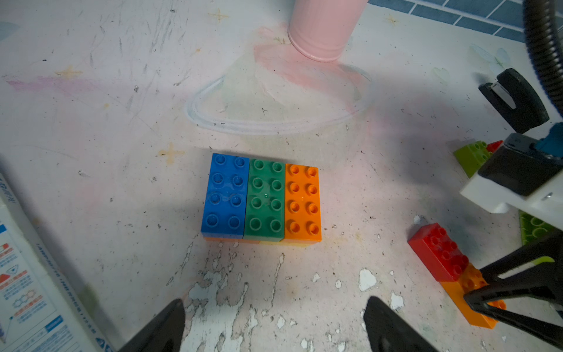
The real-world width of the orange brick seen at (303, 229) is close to 1.2 inches.
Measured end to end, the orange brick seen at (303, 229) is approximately 2.5 inches.
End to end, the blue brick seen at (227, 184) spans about 2.6 inches.
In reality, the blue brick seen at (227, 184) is 1.2 inches wide.
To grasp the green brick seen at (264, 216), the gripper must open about 1.2 inches.
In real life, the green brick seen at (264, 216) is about 2.6 inches long.
